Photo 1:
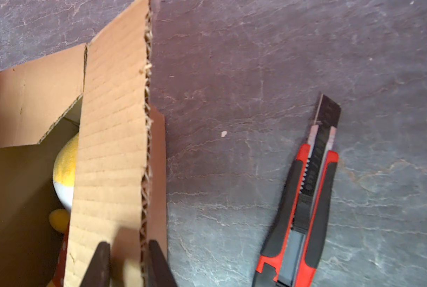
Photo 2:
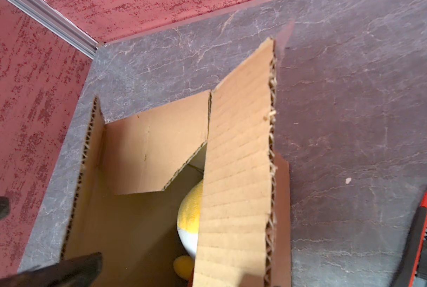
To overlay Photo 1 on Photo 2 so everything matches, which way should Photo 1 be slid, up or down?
down
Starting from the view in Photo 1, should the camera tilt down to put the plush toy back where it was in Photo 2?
no
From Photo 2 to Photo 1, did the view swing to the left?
no
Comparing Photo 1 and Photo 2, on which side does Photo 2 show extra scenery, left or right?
left
